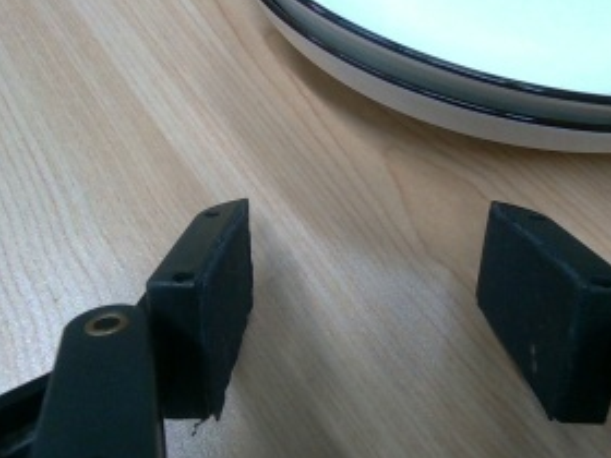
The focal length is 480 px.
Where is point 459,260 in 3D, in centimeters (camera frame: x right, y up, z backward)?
(3.6, -0.7, -11.1)

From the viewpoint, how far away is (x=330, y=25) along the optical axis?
0.094 meters

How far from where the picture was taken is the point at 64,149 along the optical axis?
131 mm

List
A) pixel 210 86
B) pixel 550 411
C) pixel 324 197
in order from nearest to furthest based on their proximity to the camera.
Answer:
pixel 550 411
pixel 324 197
pixel 210 86

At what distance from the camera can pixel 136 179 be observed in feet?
0.410

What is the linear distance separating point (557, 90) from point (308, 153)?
0.063 meters

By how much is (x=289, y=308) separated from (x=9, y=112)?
101mm

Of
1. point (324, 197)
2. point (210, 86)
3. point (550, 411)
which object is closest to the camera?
point (550, 411)

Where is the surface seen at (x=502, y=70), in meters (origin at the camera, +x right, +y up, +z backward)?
(0.054, 0.043, -0.127)

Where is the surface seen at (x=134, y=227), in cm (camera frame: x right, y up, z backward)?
(-4.2, 0.0, -11.8)

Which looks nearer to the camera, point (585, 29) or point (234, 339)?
point (234, 339)

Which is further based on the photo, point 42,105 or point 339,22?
point 42,105

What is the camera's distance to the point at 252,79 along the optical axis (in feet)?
0.464

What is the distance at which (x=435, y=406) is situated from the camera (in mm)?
96

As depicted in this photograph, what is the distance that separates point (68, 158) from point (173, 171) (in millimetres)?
30

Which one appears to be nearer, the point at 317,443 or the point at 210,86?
the point at 317,443

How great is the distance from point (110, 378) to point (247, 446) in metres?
0.046

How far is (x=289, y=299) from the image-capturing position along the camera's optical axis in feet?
0.354

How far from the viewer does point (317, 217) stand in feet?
0.387

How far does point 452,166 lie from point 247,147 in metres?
0.055

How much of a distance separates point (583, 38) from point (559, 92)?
2.65 inches

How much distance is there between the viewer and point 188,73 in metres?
0.144

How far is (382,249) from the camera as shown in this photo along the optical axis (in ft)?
0.371
